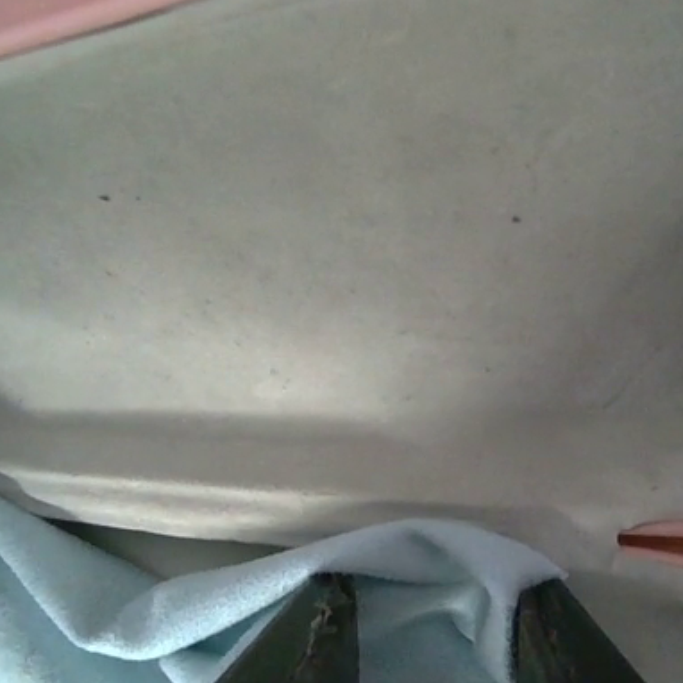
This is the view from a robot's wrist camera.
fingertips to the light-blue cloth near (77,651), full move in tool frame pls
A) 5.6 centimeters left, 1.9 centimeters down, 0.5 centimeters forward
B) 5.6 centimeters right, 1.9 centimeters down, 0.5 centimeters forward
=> A
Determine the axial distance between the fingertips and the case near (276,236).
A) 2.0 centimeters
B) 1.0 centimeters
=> A
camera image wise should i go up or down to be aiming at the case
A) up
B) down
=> A
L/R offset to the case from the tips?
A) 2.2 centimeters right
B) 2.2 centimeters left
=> B
